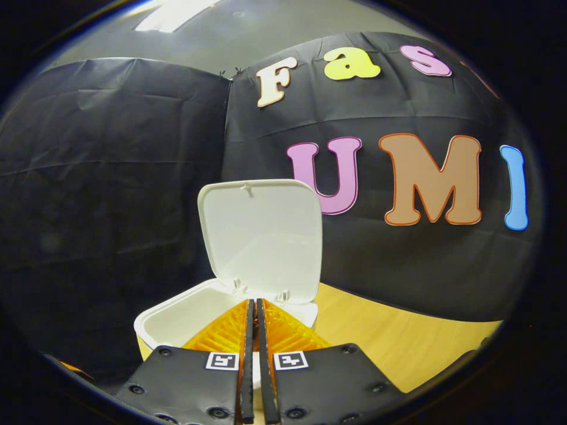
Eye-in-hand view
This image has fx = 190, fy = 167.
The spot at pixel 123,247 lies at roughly 0.700 m from the camera.
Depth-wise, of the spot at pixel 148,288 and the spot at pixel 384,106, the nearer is the spot at pixel 384,106.
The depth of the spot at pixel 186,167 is 0.885 m.
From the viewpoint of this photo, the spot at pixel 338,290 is 0.674 m away.
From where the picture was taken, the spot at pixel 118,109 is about 0.607 m away.
